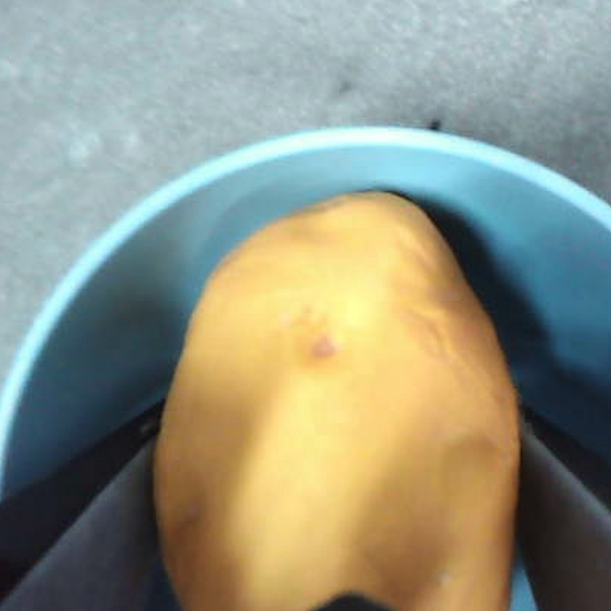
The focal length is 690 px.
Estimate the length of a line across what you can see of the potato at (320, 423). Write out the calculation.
Real size ≈ 5.3 cm
Edges: (164, 423), (517, 423)
Apparent size = 517 - 164 = 353 px
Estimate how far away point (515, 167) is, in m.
0.111
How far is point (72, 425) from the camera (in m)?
0.125
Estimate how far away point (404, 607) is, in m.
0.082
